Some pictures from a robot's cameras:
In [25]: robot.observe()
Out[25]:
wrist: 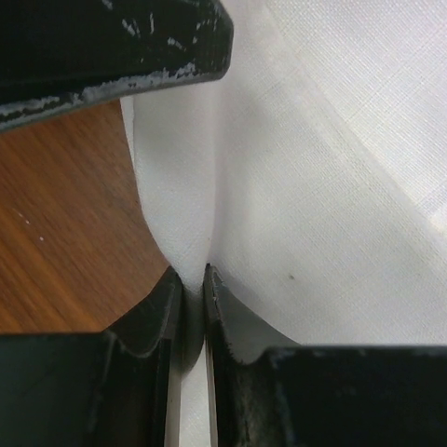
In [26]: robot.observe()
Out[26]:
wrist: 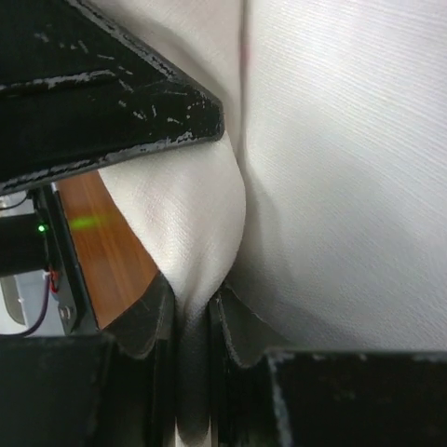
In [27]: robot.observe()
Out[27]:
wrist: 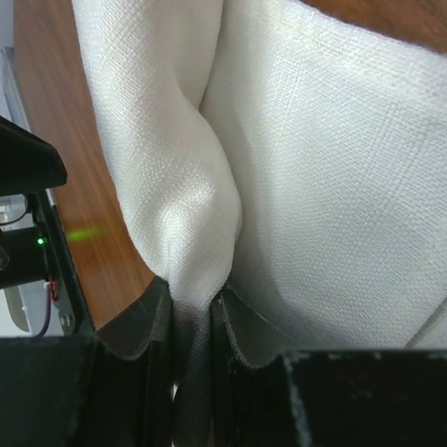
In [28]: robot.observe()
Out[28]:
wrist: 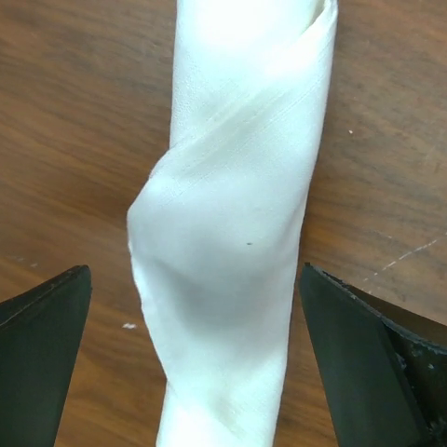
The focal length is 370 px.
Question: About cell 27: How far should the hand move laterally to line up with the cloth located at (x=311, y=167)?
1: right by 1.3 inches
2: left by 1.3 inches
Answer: 1

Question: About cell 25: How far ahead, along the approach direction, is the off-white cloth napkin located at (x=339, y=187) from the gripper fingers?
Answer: 0.5 inches

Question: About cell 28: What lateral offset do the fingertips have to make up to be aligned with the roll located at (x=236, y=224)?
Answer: right by 0.7 inches

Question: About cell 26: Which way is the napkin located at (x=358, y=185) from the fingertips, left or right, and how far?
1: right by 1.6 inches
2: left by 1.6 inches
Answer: 1

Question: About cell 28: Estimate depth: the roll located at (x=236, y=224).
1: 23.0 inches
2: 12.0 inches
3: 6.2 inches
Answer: 3

